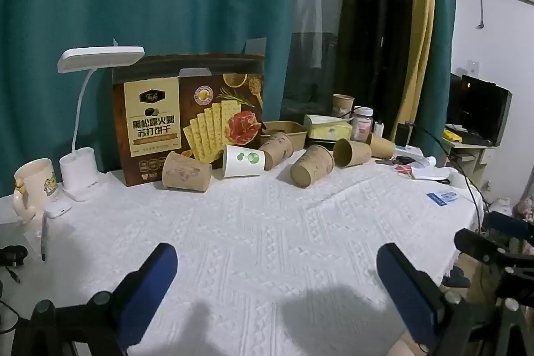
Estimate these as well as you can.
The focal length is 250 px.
Q1. Splitting the image with a vertical line between the white paper cup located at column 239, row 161 and the white desk lamp, is the white paper cup in the right or left part?
A1. right

Q2. Would the claim 'the white desk lamp sits to the left of the white paper cup from the camera's view' be a mistake?
A2. no

